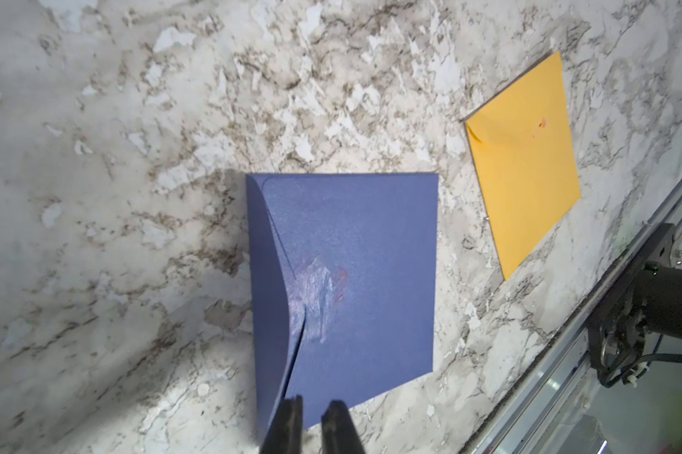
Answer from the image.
Euclidean distance, fingertips → the yellow envelope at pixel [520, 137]?
Options: 11.2 cm | 21.2 cm
21.2 cm
